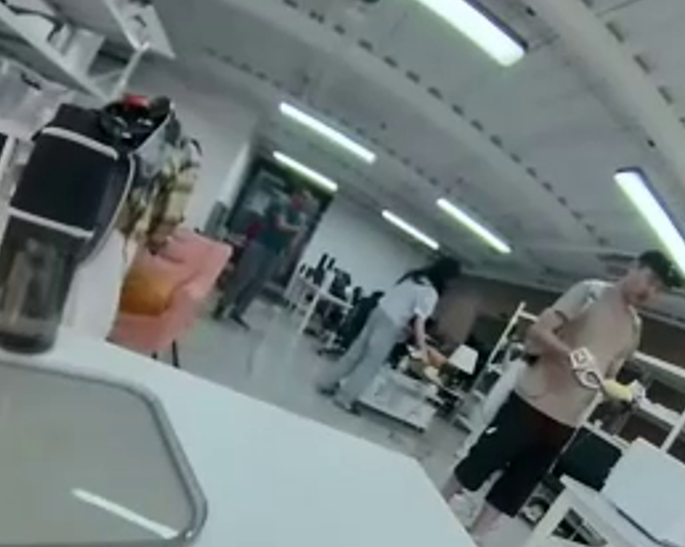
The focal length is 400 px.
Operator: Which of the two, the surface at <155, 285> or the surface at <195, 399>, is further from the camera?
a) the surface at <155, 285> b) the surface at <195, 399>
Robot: a
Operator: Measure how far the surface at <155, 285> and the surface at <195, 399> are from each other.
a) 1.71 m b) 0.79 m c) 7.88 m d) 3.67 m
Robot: a
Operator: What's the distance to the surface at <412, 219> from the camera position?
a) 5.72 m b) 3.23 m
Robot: a
